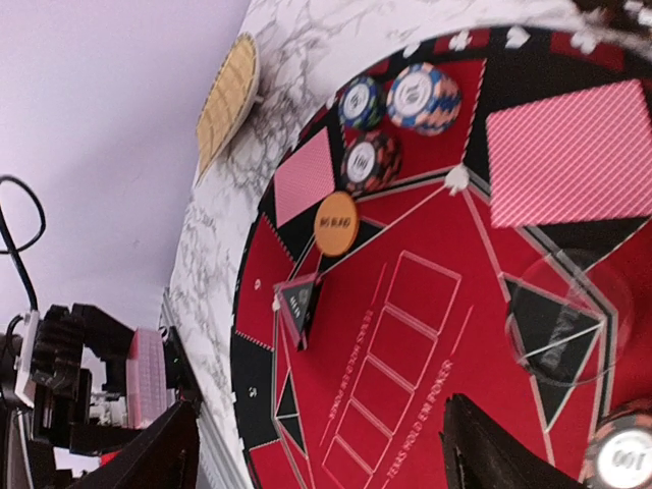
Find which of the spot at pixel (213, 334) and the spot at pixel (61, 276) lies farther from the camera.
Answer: spot at pixel (61, 276)
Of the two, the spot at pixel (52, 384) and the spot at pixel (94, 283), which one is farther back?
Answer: spot at pixel (94, 283)
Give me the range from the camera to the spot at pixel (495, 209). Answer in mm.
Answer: 166
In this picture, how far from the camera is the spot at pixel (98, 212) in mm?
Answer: 585
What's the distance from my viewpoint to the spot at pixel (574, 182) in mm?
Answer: 132
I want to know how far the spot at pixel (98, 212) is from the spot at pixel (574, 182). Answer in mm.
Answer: 705
